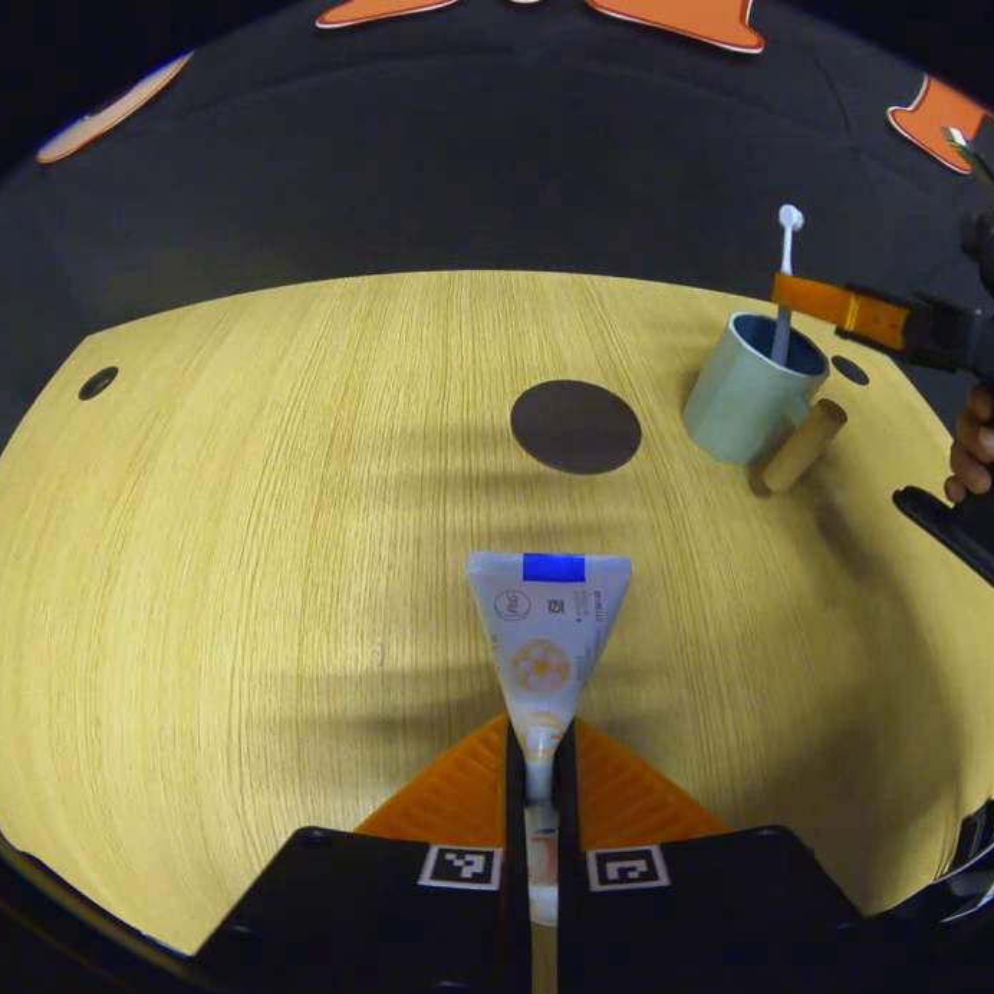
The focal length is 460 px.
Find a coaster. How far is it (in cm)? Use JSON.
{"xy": [575, 427], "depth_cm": 37.2}
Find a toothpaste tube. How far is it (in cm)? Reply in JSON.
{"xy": [545, 647], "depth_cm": 12.9}
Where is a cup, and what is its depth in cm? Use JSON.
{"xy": [747, 402], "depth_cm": 31.5}
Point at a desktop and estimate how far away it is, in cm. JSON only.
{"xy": [223, 546], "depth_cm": 27.8}
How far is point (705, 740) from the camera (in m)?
0.246
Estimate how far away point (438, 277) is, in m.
0.509
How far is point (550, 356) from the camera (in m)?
0.431
